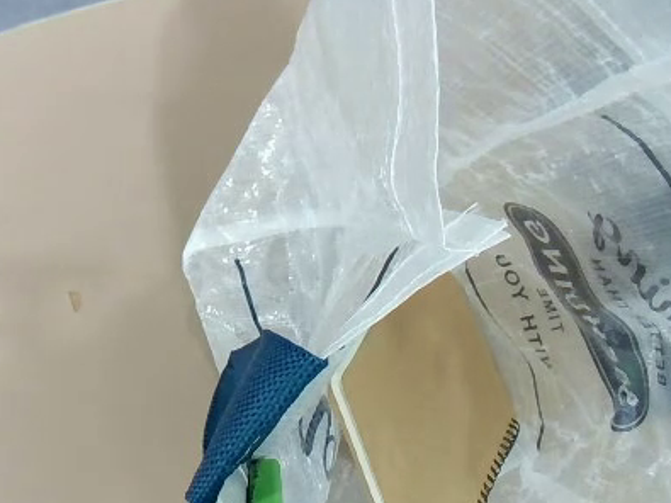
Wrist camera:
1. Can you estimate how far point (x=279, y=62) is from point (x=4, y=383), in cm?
27.4 cm
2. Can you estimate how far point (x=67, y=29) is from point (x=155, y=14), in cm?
6.0 cm
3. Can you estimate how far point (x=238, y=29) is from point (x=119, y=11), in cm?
8.2 cm
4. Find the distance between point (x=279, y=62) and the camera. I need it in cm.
40.2 cm
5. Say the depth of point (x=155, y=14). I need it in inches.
15.1 in
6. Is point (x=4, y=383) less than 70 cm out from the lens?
yes
